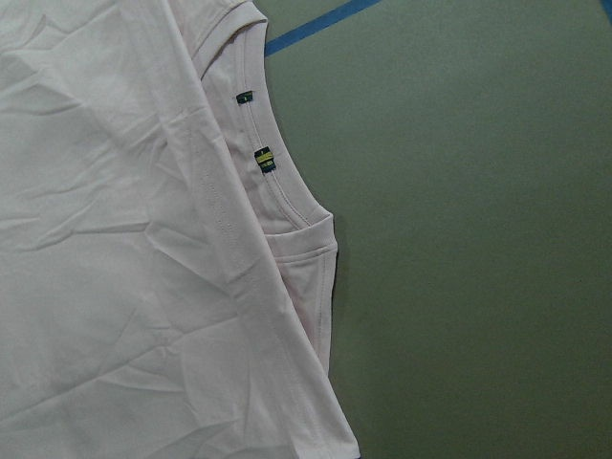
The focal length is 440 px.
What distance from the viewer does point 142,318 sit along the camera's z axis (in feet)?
1.105

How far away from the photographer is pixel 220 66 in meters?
0.331

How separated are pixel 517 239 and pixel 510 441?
121 mm

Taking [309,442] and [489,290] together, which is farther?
[309,442]

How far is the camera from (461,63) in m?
0.286

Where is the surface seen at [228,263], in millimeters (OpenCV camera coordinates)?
(-57, 26, 319)

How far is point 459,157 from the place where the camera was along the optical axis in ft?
0.926

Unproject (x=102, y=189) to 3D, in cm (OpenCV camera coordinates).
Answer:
(-16.3, -3.1, 35.3)

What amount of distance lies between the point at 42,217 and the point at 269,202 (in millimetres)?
201

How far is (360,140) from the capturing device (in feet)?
0.987

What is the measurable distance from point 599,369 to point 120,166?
0.354 metres

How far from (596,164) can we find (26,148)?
1.410 feet

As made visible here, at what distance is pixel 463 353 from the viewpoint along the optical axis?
27.4cm

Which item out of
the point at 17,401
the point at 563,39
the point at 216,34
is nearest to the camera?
the point at 563,39

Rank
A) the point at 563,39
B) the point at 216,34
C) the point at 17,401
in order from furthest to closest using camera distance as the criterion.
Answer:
the point at 17,401 > the point at 216,34 > the point at 563,39

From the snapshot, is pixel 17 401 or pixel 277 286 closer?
pixel 277 286

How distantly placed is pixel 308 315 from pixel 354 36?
0.640ft

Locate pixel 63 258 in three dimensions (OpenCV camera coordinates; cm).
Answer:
(-19.8, 2.5, 36.0)

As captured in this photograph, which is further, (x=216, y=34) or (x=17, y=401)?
(x=17, y=401)

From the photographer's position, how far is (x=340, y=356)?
0.294 meters

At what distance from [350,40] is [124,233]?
22.2 cm

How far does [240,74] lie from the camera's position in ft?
1.070

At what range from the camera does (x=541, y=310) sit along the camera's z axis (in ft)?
0.864
